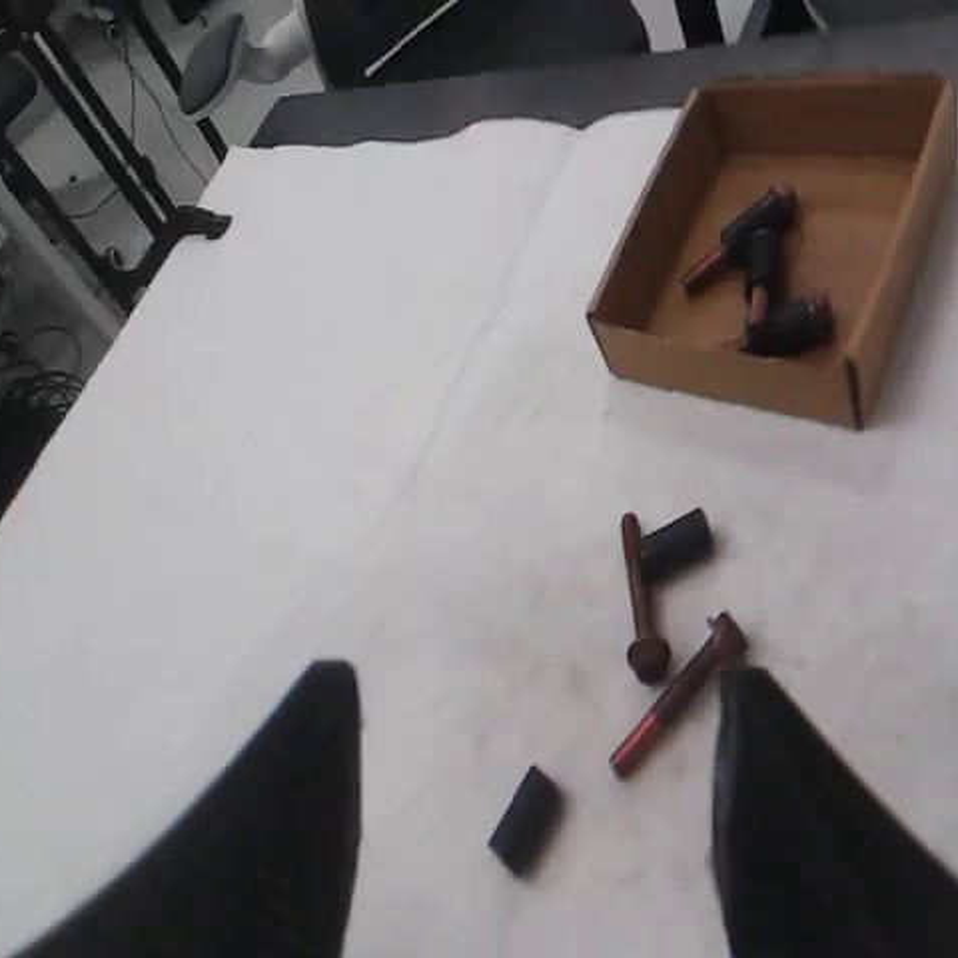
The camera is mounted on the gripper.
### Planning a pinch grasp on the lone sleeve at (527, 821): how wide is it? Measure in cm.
1.9 cm.

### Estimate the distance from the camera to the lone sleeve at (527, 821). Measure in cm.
36.6 cm.

